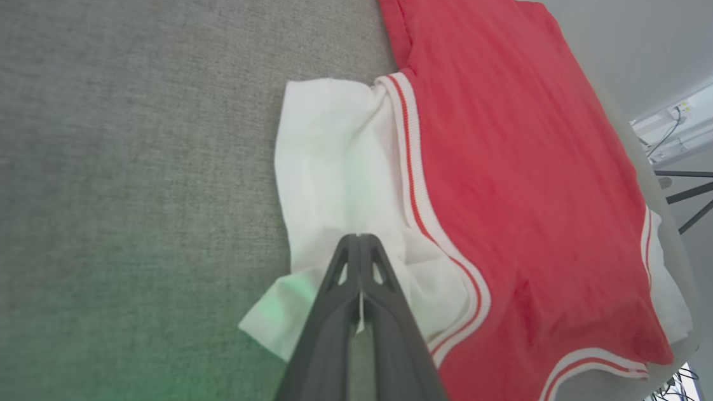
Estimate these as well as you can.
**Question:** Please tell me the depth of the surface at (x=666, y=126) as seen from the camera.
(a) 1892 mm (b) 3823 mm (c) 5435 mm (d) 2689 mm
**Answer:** a

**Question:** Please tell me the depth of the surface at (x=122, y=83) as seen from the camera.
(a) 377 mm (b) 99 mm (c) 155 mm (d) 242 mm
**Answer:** b

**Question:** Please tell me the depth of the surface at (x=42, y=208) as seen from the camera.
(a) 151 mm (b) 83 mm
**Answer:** b

